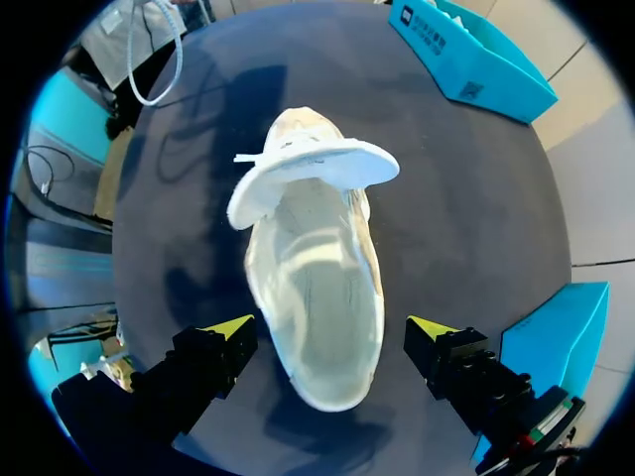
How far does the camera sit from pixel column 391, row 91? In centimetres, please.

Approximately 26.3 centimetres

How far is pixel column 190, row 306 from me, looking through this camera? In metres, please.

Approximately 0.219 metres

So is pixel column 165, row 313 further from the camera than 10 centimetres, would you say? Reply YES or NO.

YES

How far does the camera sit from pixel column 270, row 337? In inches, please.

Approximately 8.7 inches

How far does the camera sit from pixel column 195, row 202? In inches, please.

Approximately 9.2 inches

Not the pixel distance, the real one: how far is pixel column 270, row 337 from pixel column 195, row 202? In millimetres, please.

Approximately 199 millimetres

